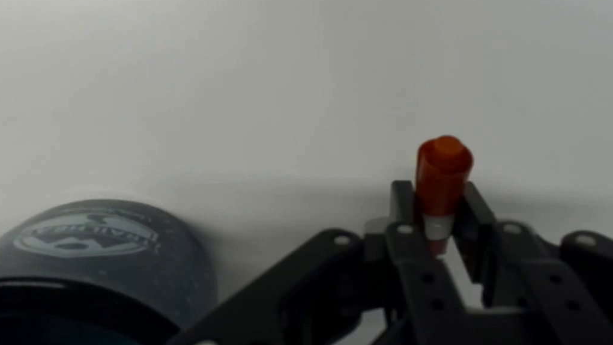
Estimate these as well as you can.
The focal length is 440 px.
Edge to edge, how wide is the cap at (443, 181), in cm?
Around 1.7 cm across.

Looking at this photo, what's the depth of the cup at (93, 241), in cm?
14.1 cm.

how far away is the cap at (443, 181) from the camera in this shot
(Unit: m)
0.144 m or so.

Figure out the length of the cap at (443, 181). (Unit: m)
Roughly 0.028 m at its longest.

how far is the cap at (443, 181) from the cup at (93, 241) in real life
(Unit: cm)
It's about 11.4 cm.

